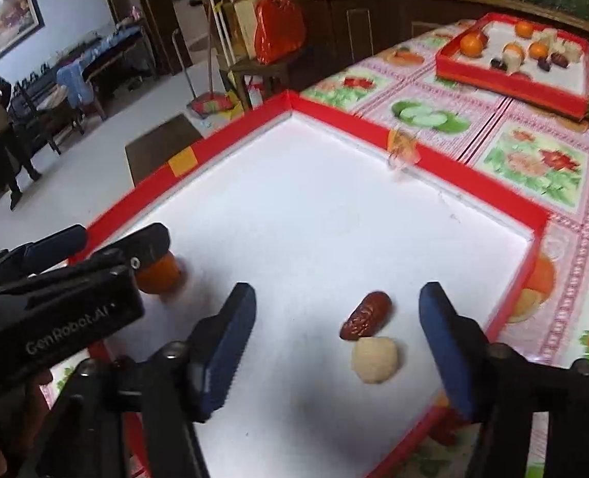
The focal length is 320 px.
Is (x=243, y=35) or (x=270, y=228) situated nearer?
(x=270, y=228)

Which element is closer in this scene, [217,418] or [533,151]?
[217,418]

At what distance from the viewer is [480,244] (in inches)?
7.04

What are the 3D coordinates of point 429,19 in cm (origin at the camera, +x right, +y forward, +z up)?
(53.2, 97.9, 89.8)

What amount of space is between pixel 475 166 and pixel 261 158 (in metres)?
0.19

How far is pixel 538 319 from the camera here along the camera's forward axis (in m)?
0.14

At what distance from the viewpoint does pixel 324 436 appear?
0.13 meters

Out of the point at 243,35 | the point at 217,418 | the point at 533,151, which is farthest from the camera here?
the point at 243,35

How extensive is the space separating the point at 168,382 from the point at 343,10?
1.49 m

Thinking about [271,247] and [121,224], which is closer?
[271,247]

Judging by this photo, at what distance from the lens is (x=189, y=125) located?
39.11 inches

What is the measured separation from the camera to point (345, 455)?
0.413ft

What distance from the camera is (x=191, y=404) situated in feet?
0.23

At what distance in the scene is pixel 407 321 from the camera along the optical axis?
0.16m

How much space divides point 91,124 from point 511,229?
3834mm

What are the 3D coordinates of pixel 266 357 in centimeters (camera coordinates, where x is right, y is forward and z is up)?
(-1.7, 16.6, -6.6)

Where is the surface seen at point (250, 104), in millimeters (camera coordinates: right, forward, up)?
(-237, 1501, 675)

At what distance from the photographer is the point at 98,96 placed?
2.94 m

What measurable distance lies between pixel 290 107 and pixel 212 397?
0.944 feet

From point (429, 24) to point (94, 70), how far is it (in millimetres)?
3167

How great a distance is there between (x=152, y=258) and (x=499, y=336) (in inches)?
7.47

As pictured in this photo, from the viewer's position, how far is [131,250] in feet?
0.44

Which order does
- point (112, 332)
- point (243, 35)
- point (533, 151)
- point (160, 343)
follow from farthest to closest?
point (243, 35) > point (533, 151) > point (160, 343) > point (112, 332)
